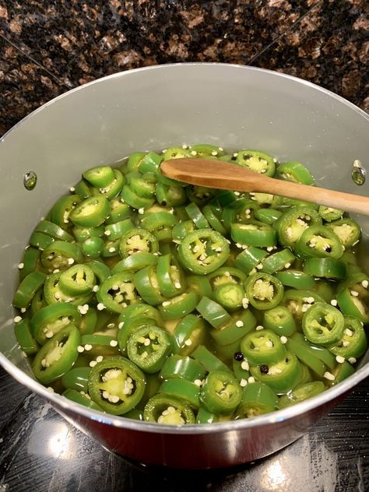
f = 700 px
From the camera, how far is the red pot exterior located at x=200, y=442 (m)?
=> 0.397 meters
